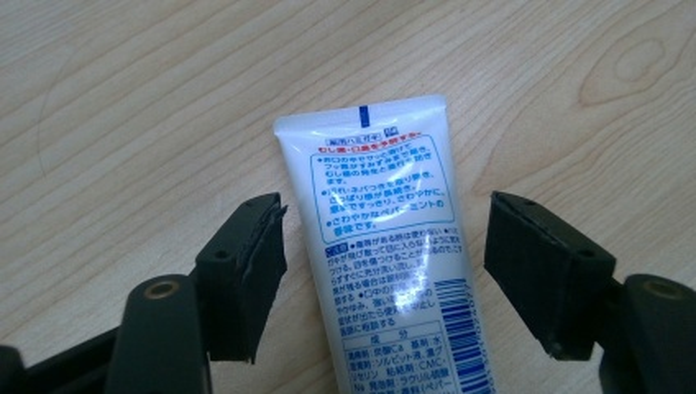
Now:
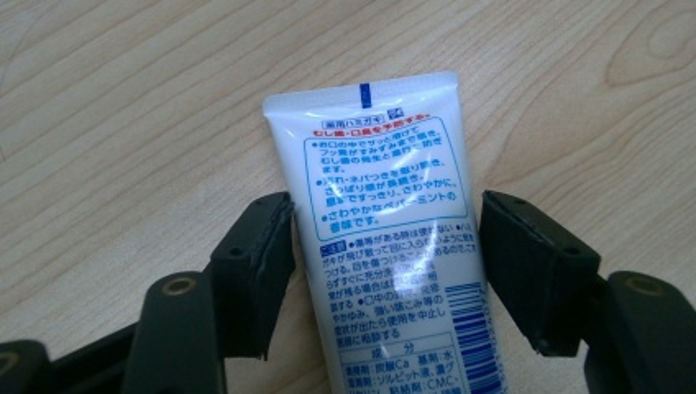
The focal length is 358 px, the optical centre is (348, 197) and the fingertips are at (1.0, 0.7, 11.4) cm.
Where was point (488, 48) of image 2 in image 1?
[473, 73]
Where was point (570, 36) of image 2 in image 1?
[546, 63]
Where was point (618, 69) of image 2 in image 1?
[589, 91]
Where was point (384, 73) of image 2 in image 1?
[381, 96]
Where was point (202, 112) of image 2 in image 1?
[219, 132]
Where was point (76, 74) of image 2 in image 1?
[108, 99]
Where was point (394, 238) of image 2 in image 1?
[389, 240]
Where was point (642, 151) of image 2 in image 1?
[613, 163]
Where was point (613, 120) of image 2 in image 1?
[585, 136]
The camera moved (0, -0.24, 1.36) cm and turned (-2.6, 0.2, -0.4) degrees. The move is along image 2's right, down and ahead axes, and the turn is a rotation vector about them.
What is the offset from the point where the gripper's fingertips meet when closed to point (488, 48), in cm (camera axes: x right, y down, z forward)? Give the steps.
Same point in image 1: (473, 73)
Lens distortion: small
Corrected for the turn = (473, 73) rotated by (2.6, -0.2, 0.4) degrees = (475, 56)
Parallax in x = 475 − 488 = -13 px
Pixels from centre = 475 − 348 = 127 px
Depth = (focal length × move right − pixels from centre × move ahead) / parallax = (358 × 0 − 127 × 1.36) / (-13) = (0 − 172.72) / (-13) = -172.72 / (-13) = 13.3 cm
Right of the camera = (x − centre x) × depth / focal length = (488 − 348) × 13.3 / 358 = 5.2 cm
Down from the camera = (y − centre y) × depth / focal length = (48 − 197) × 13.3 / 358 = -5.5 cm
From the fingertips = (right, down, depth) − fingertips = (5.2, -5.5, 13.3) − (1.0, 0.7, 11.4) = (4.2, -6.2, 1.9) cm
If I closed now, would that point be between the fingertips? no
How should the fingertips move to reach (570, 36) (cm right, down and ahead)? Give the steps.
Same point in image 1: (546, 63)
Lens distortion: small
Corrected for the turn = (546, 63) rotated by (2.6, -0.2, 0.4) degrees = (549, 46)
Parallax in x = 549 − 570 = -21 px
Pixels from centre = 549 − 348 = 201 px
Depth = (focal length × move right − pixels from centre × move ahead) / parallax = (358 × 0 − 201 × 1.36) / (-21) = (0 − 273.36) / (-21) = -273.36 / (-21) = 13.0 cm
Right of the camera = (x − centre x) × depth / focal length = (570 − 348) × 13.0 / 358 = 8.1 cm
Down from the camera = (y − centre y) × depth / focal length = (36 − 197) × 13.0 / 358 = -5.8 cm
From the fingertips = (right, down, depth) − fingertips = (8.1, -5.8, 13.0) − (1.0, 0.7, 11.4) = (7.1, -6.5, 1.6) cm
If I closed now, would that point be between the fingertips? no
